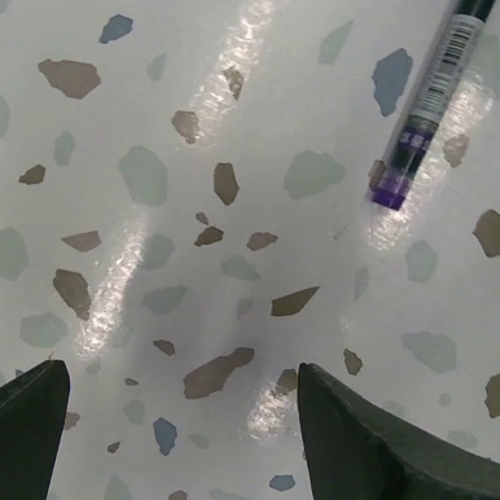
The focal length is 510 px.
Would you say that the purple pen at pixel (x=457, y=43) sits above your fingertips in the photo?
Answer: yes
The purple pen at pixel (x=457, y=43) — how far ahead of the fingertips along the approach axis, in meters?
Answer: 0.073 m
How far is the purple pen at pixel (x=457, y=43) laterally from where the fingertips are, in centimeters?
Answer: 8.3 cm to the right
